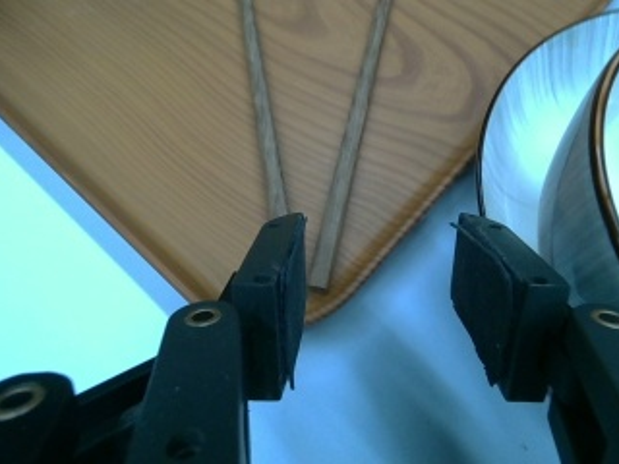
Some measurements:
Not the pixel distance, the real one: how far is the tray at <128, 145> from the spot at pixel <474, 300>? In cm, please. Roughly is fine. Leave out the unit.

14

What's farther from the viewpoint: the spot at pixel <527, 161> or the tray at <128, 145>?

tray at <128, 145>

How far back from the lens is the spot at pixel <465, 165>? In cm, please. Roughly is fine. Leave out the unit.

15

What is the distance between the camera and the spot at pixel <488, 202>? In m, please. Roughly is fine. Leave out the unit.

0.12

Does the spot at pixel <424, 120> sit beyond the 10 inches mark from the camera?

no

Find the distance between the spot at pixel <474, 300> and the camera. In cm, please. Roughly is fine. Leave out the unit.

9

